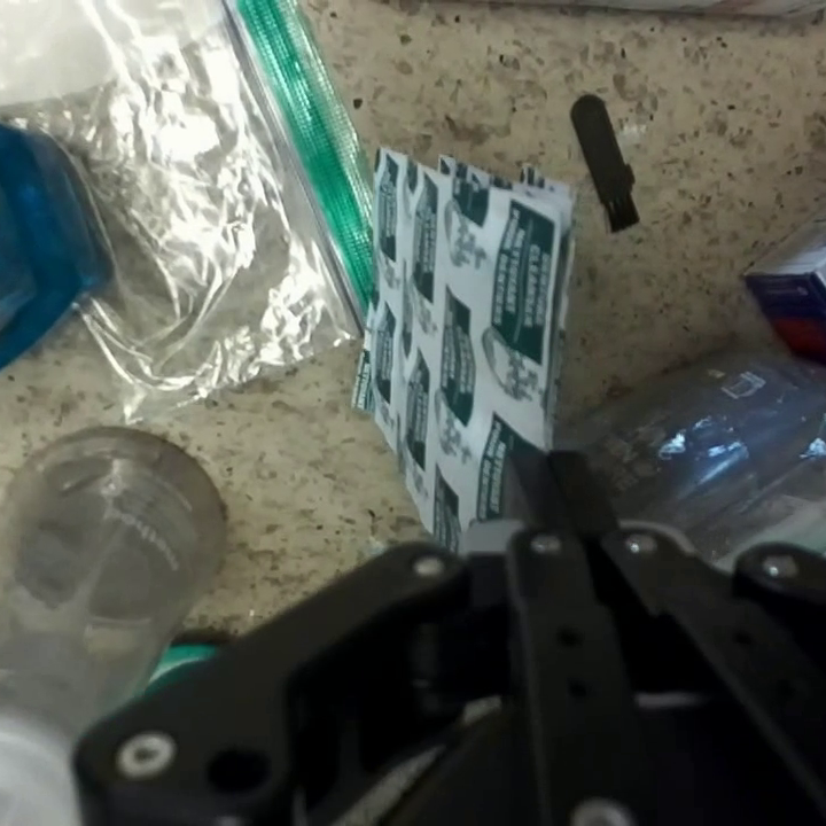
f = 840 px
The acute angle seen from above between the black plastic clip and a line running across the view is 65 deg.
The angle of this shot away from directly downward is 18 deg.
